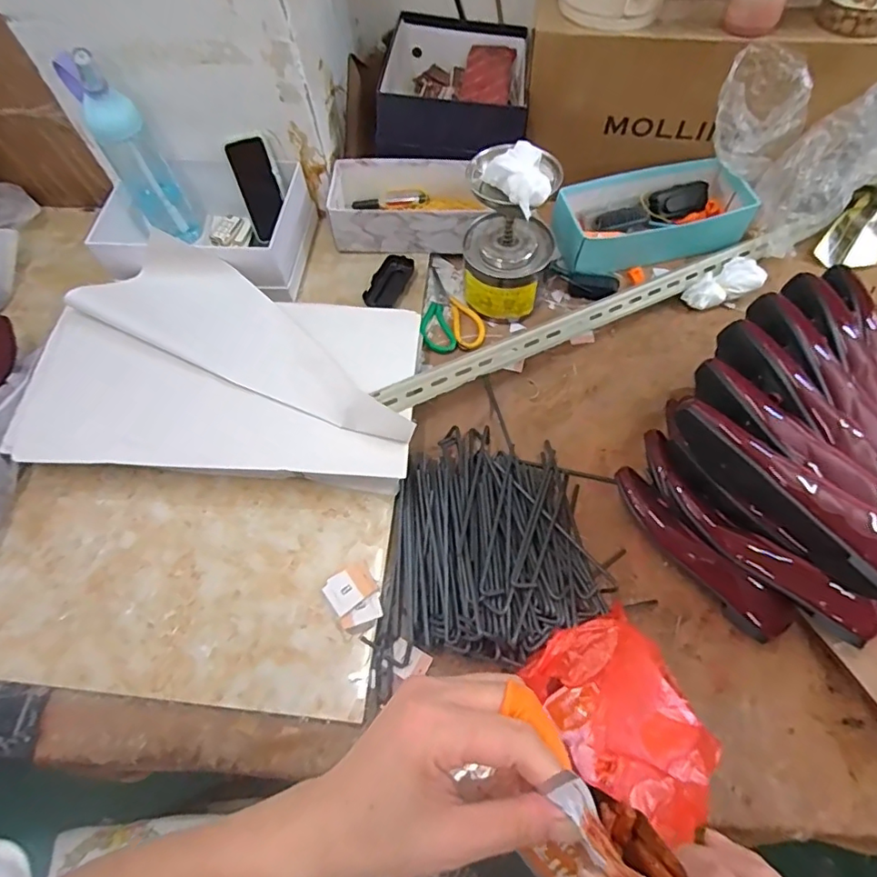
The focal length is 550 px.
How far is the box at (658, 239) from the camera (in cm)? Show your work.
Edges: (554, 236), (755, 194)
Physical span ≈ 35.2 cm
Span in the image = sqrt((755 - 554)^2 + (236 - 194)^2) = 205 px
Distance from the camera = focal length * physical span / span in the image = 550 * 35.2 / 205 = 94.4 cm
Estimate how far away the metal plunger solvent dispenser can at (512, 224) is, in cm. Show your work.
Edges: (519, 141), (508, 321)
Physical span ≈ 26.7 cm
Span in the image = sqrt((519 - 508)^2 + (321 - 141)^2) = 180 px
Distance from the camera = focal length * physical span / span in the image = 550 * 26.7 / 180 = 81.6 cm
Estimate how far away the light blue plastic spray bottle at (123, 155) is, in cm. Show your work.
Edges: (68, 52), (190, 243)
Physical span ≈ 36.2 cm
Span in the image = sqrt((190 - 68)^2 + (243 - 52)^2) = 227 px
Distance from the camera = focal length * physical span / span in the image = 550 * 36.2 / 227 = 87.7 cm
